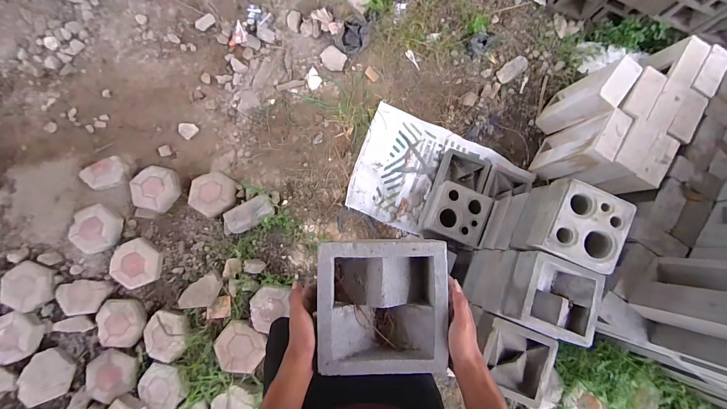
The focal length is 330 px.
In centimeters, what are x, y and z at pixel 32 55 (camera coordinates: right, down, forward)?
(-165.4, -74.5, 165.9)

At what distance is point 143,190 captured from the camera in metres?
1.537

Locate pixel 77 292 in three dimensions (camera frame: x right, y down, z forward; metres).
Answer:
(-1.194, 0.366, 1.384)

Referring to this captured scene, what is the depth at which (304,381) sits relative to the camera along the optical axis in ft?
1.610

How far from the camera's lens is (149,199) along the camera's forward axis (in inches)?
60.48

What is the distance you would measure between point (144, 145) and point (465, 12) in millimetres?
1694

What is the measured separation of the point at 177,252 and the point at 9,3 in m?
1.474

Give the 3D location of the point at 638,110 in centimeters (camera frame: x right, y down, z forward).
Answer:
(103.0, -35.4, 124.5)

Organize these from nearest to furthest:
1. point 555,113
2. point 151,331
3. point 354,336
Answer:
point 354,336
point 151,331
point 555,113

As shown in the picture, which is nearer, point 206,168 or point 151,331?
point 151,331

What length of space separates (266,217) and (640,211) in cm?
149.2

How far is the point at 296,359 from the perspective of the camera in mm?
490

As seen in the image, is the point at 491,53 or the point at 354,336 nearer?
the point at 354,336

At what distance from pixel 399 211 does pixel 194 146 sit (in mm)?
1055

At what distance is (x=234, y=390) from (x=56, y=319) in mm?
839

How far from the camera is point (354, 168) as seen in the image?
61.57 inches

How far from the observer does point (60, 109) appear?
5.318 feet

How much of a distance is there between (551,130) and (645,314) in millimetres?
860

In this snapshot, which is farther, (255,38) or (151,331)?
(255,38)

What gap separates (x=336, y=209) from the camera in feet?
5.046

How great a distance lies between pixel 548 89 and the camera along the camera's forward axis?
166.1 centimetres

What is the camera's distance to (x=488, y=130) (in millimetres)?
1616

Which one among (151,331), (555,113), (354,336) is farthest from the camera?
(555,113)
